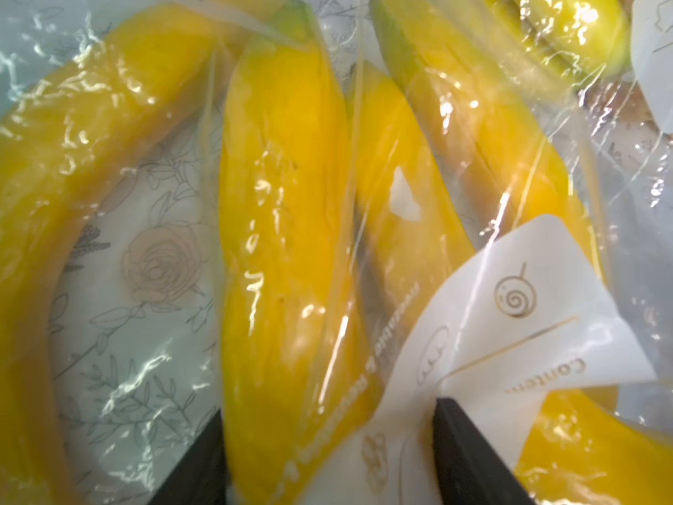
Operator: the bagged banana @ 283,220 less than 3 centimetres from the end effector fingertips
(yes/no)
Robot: no
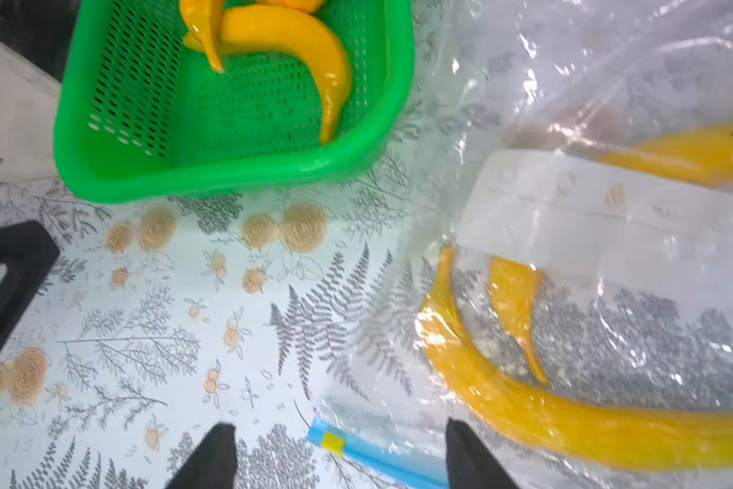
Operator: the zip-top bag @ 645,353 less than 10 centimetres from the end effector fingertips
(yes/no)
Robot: no
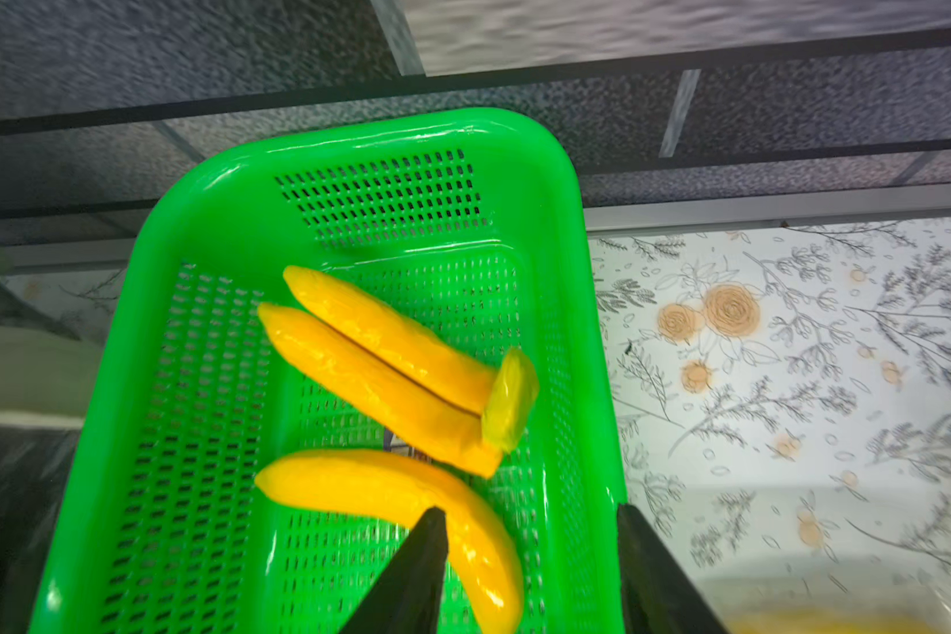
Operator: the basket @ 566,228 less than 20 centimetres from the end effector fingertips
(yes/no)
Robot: yes
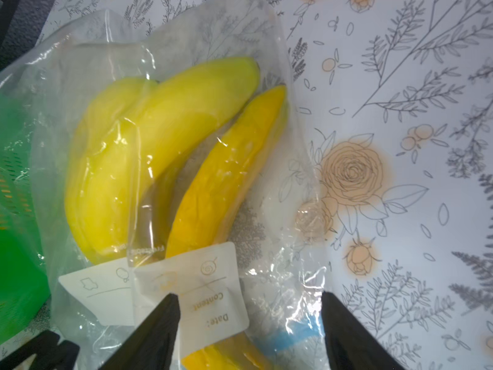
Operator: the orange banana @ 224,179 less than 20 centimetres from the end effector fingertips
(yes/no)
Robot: yes
